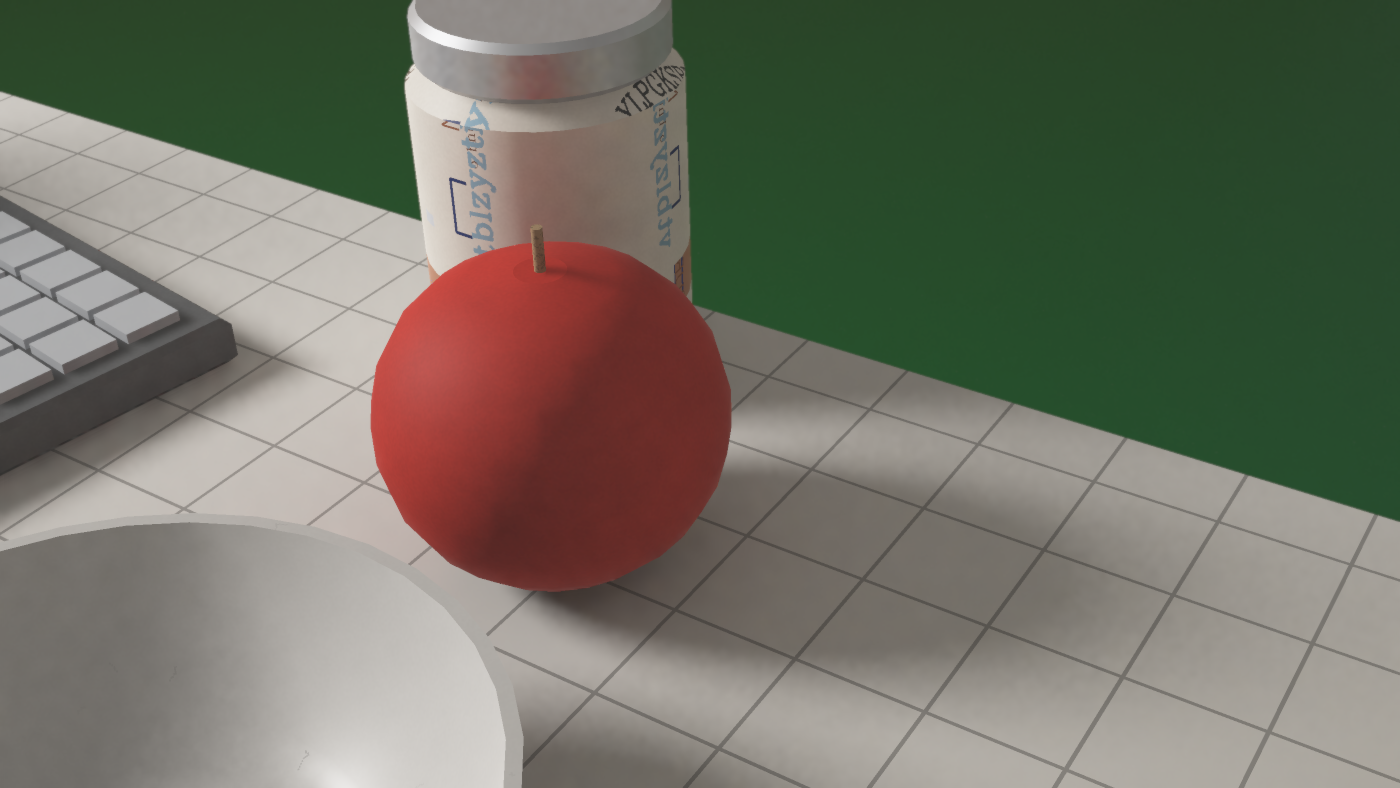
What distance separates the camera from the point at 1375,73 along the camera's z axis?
9.650 ft

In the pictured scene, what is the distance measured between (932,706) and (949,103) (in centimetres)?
262.1

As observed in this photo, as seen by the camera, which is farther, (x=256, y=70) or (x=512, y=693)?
(x=256, y=70)

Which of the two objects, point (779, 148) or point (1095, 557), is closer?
point (1095, 557)

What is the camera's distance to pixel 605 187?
40.8cm

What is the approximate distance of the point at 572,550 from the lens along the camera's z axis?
0.35m

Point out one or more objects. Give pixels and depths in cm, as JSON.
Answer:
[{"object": "jar", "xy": [550, 128], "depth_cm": 39.6}]

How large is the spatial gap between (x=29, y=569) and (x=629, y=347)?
126 millimetres

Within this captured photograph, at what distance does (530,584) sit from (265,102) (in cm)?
274.9

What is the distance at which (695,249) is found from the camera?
2.47 metres

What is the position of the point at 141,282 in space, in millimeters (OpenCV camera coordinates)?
(-157, -31, 473)

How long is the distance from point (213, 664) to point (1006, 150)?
2498 millimetres

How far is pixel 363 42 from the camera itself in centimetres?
317.4

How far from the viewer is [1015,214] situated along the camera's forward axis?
253.6 centimetres

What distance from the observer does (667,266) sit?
0.43 m

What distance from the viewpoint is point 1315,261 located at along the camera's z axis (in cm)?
239.6

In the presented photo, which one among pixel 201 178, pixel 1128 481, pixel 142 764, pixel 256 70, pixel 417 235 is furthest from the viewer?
pixel 256 70

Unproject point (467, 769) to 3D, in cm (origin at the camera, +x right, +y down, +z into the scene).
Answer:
(-4.1, 6.6, 29.6)
